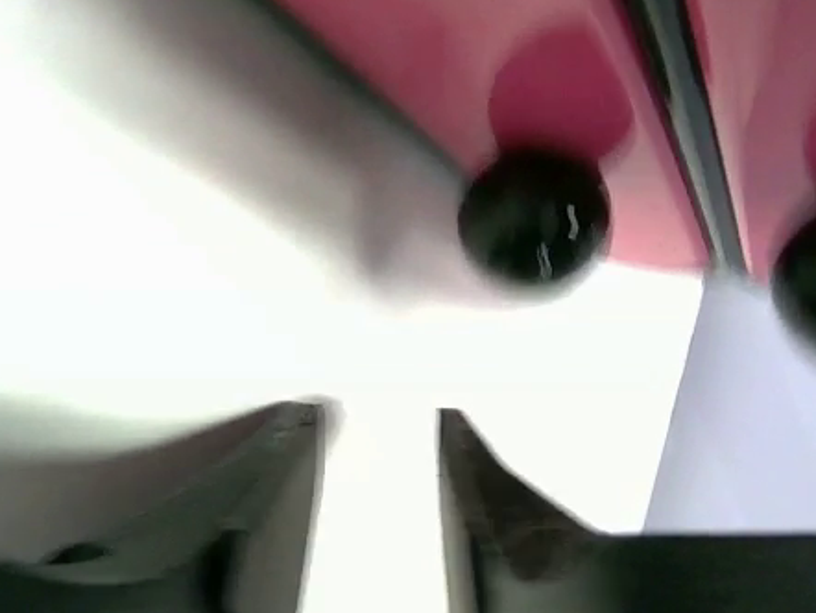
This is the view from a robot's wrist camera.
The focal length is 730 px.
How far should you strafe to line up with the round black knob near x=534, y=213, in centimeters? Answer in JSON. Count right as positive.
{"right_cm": 3.1}

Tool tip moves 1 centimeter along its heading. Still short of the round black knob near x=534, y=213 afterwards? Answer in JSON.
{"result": true}

